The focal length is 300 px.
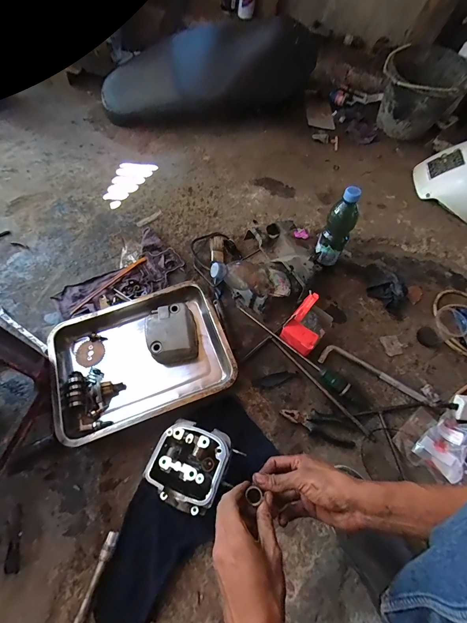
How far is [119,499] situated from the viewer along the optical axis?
541 mm

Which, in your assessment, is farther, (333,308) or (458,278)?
(458,278)

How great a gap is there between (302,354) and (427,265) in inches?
19.59

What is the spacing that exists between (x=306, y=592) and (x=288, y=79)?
1.359 meters

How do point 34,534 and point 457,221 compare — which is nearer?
point 34,534

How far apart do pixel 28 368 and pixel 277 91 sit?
1.130m

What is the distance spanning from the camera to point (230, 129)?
1.087 m

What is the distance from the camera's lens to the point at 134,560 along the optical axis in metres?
0.491

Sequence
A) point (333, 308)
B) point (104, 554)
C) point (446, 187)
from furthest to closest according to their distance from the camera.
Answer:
point (446, 187), point (333, 308), point (104, 554)

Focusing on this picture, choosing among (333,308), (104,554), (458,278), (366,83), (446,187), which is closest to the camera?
(104,554)

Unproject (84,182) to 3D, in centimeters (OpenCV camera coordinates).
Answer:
(-47.4, -40.8, 94.2)

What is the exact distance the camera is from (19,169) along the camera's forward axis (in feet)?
3.092

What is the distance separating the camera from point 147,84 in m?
1.039

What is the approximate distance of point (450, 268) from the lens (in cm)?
85.0

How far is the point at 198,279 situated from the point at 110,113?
79.1 centimetres

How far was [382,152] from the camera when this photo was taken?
1.116 m

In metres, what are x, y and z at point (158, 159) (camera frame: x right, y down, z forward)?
(-0.255, -0.517, 1.009)

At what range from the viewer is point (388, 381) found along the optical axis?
26.11 inches

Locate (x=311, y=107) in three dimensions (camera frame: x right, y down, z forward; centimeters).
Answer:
(29.5, -77.6, 112.9)

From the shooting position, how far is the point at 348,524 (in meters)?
0.365

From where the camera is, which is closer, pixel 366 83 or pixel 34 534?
pixel 34 534

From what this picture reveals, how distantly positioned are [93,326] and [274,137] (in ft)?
2.912

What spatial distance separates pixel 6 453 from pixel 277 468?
1.628 feet
